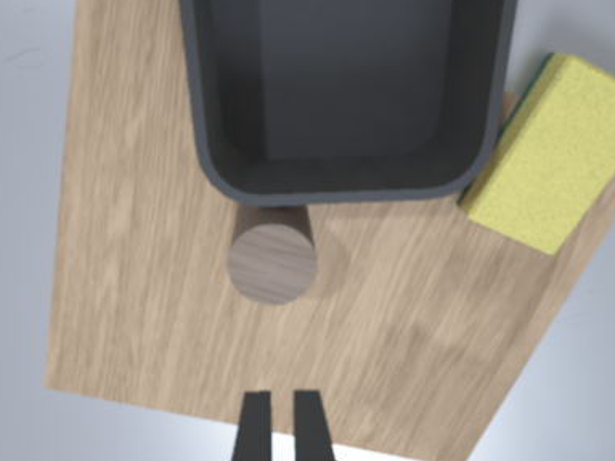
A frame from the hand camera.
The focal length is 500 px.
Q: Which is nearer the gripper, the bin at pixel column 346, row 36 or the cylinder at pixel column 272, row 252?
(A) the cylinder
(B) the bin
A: (A) the cylinder
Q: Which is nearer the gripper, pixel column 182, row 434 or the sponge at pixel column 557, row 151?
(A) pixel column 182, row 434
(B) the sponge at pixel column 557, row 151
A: (B) the sponge at pixel column 557, row 151
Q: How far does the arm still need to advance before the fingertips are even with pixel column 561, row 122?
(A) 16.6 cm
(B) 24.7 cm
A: (A) 16.6 cm
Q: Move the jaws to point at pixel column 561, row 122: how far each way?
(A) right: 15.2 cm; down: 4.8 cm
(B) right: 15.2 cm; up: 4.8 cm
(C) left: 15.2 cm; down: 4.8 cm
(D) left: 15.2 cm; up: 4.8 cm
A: (B) right: 15.2 cm; up: 4.8 cm
